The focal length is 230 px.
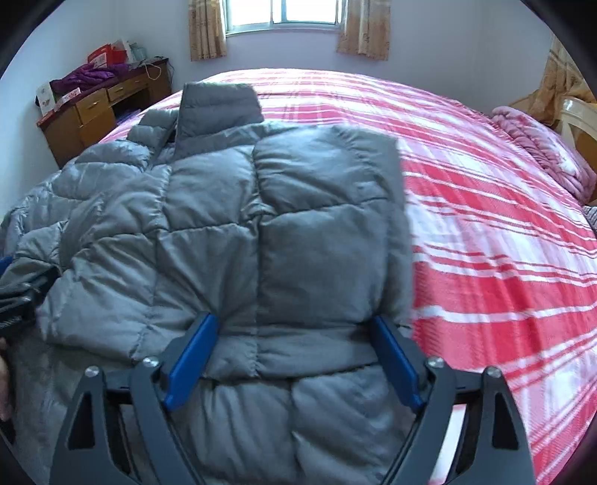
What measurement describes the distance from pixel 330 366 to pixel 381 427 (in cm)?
3.7

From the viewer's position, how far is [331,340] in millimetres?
95

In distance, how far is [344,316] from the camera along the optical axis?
9.8 centimetres

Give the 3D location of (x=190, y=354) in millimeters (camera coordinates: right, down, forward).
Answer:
(-39, 38, 76)

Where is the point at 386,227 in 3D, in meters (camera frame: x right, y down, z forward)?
(0.051, -0.015, 0.118)

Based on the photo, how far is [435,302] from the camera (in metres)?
0.13

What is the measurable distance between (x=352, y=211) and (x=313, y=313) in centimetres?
5.7

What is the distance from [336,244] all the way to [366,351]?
53mm

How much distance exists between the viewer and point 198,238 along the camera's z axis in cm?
12.2

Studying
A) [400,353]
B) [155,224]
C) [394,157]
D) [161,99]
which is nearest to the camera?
[400,353]

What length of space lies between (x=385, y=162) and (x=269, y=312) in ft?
0.42

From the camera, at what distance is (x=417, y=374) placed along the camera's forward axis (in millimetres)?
63

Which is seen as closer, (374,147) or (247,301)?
(247,301)

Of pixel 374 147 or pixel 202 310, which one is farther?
pixel 374 147

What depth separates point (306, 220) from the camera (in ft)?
0.38

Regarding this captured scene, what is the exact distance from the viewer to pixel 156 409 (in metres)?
0.05

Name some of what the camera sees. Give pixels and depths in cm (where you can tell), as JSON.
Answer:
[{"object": "curtained window", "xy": [283, 14]}, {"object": "jacket", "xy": [231, 231], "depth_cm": 12.3}, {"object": "pink blanket", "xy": [537, 149]}, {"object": "wooden desk", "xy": [93, 108]}]

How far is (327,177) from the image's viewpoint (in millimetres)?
134
